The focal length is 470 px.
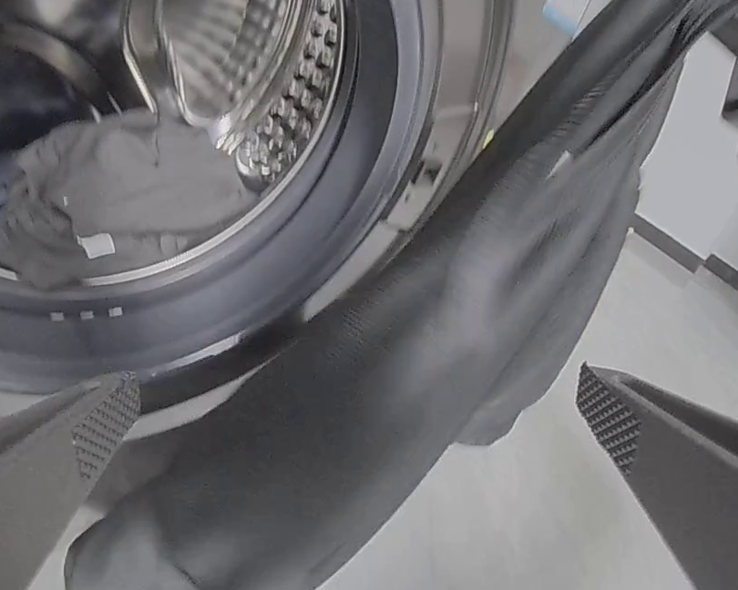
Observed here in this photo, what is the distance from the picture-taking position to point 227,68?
18.94 inches

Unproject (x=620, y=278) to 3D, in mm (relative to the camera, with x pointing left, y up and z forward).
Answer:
(-906, 19, 1631)

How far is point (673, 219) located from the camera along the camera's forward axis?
2094mm

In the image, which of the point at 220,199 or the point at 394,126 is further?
the point at 220,199

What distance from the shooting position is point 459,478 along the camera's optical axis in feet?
2.407

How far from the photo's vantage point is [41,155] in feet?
0.993

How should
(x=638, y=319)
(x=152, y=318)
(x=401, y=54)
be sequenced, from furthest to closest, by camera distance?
(x=638, y=319)
(x=152, y=318)
(x=401, y=54)

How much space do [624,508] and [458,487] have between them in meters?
0.333

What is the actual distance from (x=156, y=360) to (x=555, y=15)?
0.354 meters

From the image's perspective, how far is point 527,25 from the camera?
0.882ft

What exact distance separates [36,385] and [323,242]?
19.7 cm

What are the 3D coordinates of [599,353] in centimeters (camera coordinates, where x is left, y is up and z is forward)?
(-57.6, -17.2, 116.9)

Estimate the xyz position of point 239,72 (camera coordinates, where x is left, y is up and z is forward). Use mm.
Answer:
(152, 251, 490)

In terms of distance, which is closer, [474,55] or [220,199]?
[474,55]

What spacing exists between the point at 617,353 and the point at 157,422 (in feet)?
3.864

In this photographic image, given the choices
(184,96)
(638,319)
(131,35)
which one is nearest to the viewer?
(131,35)

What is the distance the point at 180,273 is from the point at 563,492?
28.74 inches

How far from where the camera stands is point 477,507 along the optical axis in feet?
2.308

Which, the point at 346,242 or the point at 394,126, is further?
the point at 346,242

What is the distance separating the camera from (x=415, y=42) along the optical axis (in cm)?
22.6

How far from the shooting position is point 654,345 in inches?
52.38

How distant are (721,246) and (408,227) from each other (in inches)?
97.74

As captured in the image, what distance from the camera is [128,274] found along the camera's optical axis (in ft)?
1.036
